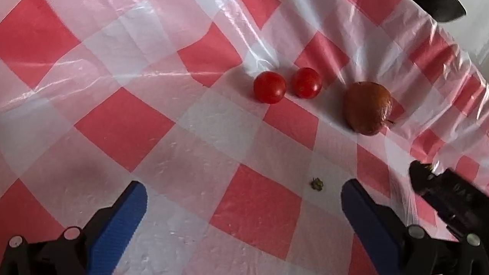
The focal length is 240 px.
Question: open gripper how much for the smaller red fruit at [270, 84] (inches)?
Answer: approx. 1.2 inches

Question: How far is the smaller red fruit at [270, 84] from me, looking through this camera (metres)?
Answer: approx. 0.219 metres

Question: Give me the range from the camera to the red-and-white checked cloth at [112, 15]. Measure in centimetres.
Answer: approx. 13.1 centimetres

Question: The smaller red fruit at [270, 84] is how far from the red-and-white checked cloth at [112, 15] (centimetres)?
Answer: approx. 14.8 centimetres

